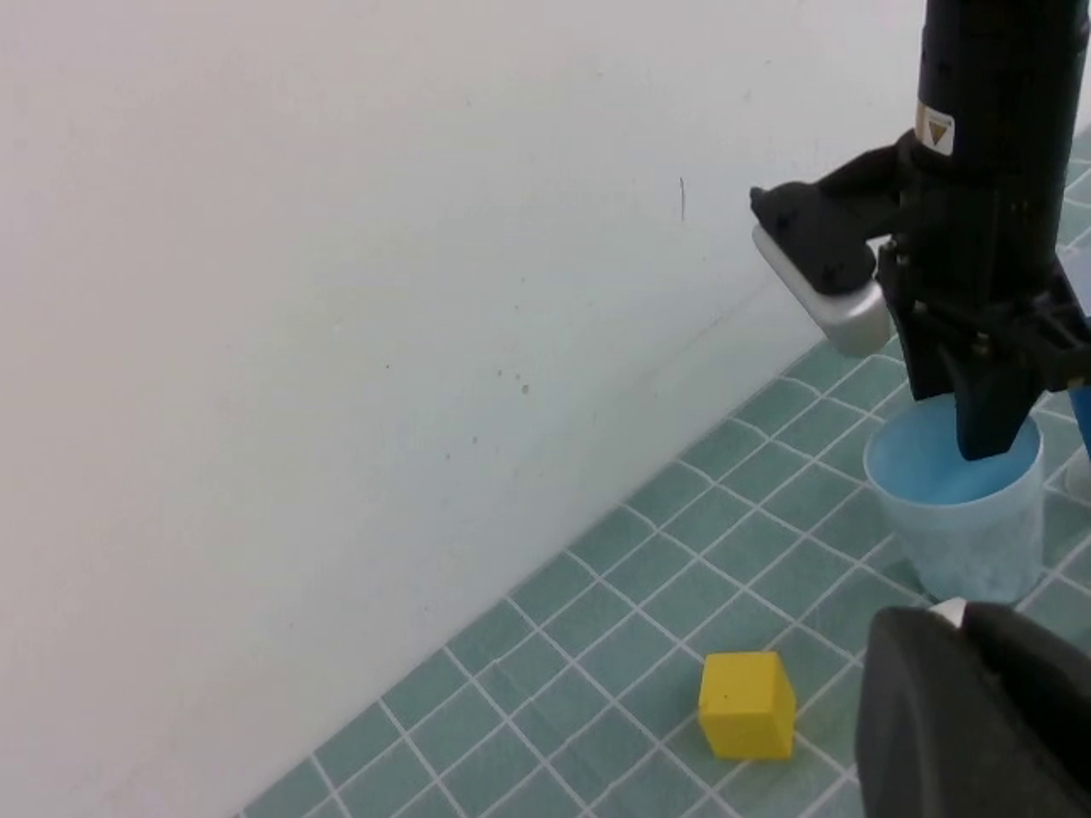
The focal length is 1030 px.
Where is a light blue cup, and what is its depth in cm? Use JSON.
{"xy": [964, 518], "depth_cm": 46.6}
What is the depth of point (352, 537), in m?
0.595
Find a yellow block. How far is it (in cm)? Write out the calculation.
Location: (747, 697)
Edge pixels: (747, 653), (747, 757)
Span in the image = 757 - 653 = 104 px
Actual span ≈ 4.8 cm
Depth = focal length × actual span / span in the image = 1030 × 4.8 / 104 = 47.5 cm
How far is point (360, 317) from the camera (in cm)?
55.6
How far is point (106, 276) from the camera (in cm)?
48.0
